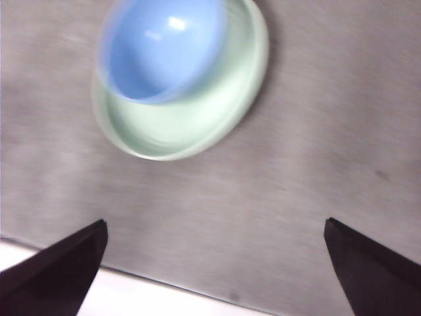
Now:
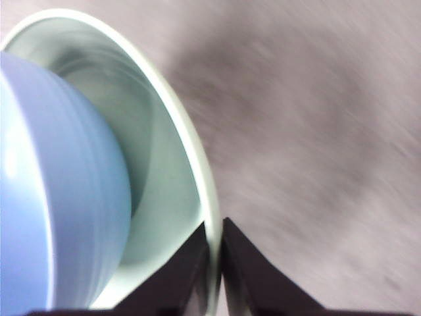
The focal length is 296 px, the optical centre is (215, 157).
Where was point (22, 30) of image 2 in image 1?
out of view
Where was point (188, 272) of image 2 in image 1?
on the gripper
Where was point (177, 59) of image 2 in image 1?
out of view
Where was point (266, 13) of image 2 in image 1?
out of view
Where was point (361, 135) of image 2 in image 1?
out of view
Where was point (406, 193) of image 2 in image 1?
out of view
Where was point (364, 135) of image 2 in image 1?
out of view
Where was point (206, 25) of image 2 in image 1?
out of view
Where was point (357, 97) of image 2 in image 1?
out of view
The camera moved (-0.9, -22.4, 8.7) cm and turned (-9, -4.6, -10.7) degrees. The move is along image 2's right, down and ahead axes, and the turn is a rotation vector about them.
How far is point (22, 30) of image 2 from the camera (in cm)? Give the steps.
In image 1: out of view, so can't triangulate
Estimated depth: about 15.1 cm
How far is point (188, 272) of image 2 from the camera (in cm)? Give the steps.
In image 1: it moves with the camera, so can't triangulate
Estimated depth: about 8.1 cm
